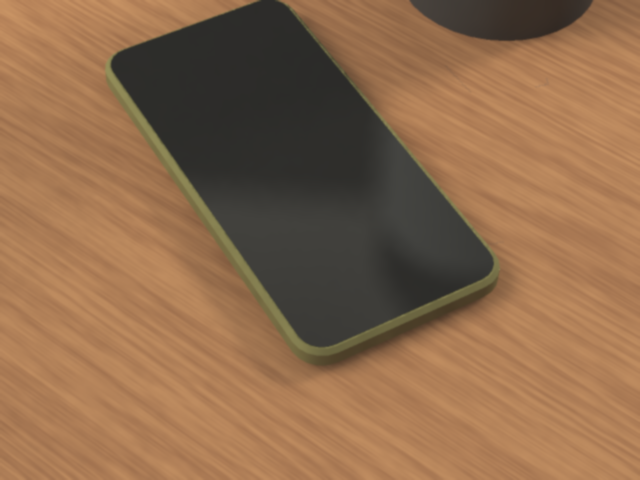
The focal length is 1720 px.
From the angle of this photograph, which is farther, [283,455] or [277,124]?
[277,124]

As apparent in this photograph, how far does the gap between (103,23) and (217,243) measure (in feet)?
0.382

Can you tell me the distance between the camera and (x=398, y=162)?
0.576 metres

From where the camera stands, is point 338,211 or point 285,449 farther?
point 338,211

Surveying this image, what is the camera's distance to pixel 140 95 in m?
0.594

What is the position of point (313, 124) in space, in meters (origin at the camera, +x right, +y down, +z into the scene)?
(-0.002, -0.039, 0.587)

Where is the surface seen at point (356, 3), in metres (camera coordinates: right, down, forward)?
(0.014, -0.088, 0.640)

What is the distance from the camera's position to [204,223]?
564mm

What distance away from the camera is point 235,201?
56.3 centimetres

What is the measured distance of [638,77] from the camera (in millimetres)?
616

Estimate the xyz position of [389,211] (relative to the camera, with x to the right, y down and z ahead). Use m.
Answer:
(0.023, -0.009, 0.561)

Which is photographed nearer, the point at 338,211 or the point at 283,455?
the point at 283,455

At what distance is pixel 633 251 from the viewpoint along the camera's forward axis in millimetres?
563

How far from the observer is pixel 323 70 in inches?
23.78

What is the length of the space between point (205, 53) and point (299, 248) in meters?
0.096

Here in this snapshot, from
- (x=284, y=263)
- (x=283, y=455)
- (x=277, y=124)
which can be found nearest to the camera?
(x=283, y=455)

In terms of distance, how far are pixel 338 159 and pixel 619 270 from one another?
0.327 ft

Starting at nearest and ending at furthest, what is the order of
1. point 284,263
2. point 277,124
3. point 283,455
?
point 283,455, point 284,263, point 277,124

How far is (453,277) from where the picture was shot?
544 mm

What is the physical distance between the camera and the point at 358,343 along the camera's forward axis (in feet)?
1.732

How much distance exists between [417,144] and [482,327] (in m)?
0.081

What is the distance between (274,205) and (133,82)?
0.075 meters

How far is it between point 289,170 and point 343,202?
23mm
